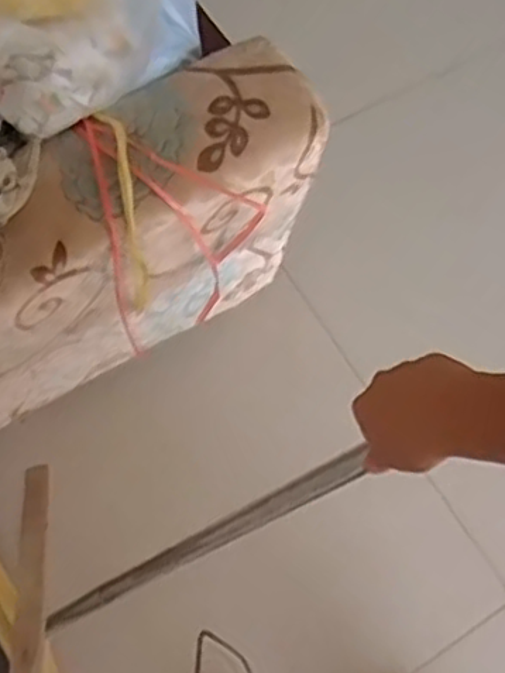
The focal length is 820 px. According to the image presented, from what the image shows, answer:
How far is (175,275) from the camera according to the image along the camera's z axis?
0.98 meters

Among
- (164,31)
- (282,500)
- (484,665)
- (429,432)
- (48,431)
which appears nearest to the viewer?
(429,432)

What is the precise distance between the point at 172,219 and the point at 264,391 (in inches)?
26.14

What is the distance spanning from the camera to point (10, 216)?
0.75m

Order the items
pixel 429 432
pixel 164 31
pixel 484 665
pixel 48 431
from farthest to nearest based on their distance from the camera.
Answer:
pixel 48 431
pixel 484 665
pixel 164 31
pixel 429 432

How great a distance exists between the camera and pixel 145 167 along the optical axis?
0.80m

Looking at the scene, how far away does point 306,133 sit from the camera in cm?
85.0

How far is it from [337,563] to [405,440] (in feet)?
2.48

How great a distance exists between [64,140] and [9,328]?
0.654 ft

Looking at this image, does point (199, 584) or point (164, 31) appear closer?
point (164, 31)

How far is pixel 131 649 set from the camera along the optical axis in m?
1.21

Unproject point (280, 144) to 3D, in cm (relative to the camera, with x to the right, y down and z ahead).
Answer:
(2.9, -20.4, 85.4)

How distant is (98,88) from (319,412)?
2.666 feet

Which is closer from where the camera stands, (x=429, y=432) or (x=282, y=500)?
(x=429, y=432)

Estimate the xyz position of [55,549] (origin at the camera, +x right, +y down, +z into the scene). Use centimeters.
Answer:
(-33.4, 35.7, 141.0)

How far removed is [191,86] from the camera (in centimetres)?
83.6

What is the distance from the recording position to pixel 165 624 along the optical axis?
1.23m

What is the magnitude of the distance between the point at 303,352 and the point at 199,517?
35.5 centimetres

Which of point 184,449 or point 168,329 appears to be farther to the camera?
point 184,449

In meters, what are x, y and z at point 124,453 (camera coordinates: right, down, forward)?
(-0.227, 0.204, 1.462)

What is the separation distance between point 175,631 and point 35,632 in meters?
0.46

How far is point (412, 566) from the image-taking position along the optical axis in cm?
122.8

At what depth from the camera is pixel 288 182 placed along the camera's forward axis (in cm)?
93.1
